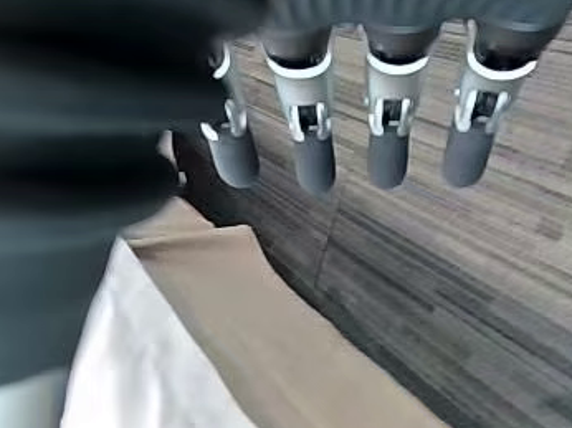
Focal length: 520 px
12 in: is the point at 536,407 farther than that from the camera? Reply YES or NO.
YES

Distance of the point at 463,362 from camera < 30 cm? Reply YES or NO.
NO

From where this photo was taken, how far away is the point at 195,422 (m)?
About 0.365 m

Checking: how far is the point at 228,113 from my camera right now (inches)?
About 5.6 in

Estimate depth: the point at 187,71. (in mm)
About 67 mm

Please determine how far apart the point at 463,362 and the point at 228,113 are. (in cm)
About 66.3 cm

